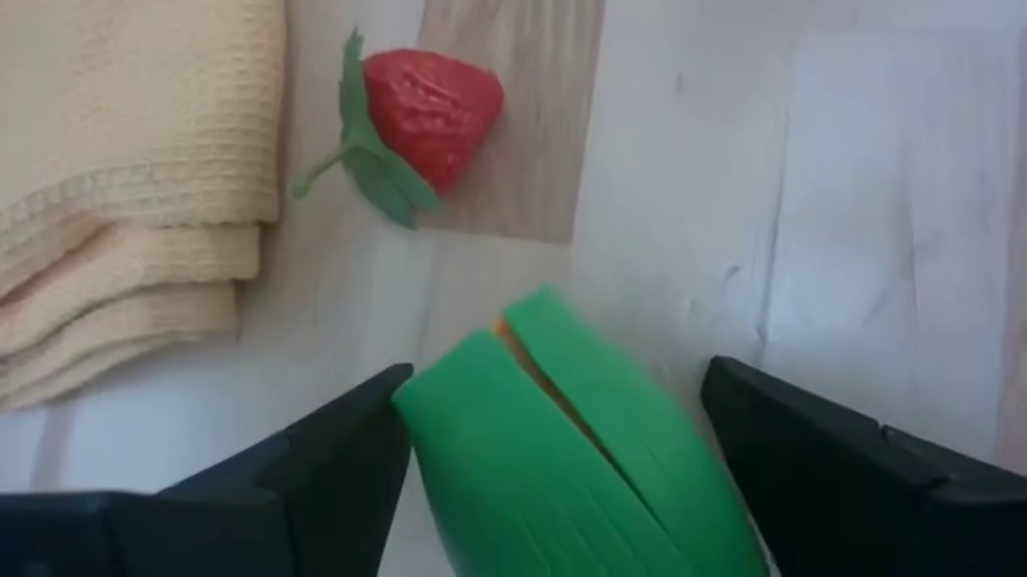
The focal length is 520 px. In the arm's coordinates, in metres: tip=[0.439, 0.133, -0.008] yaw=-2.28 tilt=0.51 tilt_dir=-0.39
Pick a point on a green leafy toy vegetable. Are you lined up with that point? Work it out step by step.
Green leafy toy vegetable: at (552, 433)
Where the gripper would land: (566, 380)
Offset right in the picture ≈ 0.000 m
Offset up in the picture ≈ -0.006 m
Picture right, in the arm's axes = (cos(yaw), sin(yaw)) = (cos(-2.28), sin(-2.28)) = (-0.651, -0.759)
Picture up, in the arm's axes = (-sin(yaw), cos(yaw)) = (0.759, -0.651)
Move = offset right × picture right + offset up × picture up = 0.000 × (-0.651, -0.759) + (-0.006) × (0.759, -0.651) = (-0.005, 0.004) m
New position = tip + move = (0.439, 0.133) + (-0.005, 0.004) = (0.434, 0.137) m
Distance to move = √((-0.005)² + 0.004²) = 0.006 m
Lined up (within 0.02 m)? 0.006 < 0.02, so yes
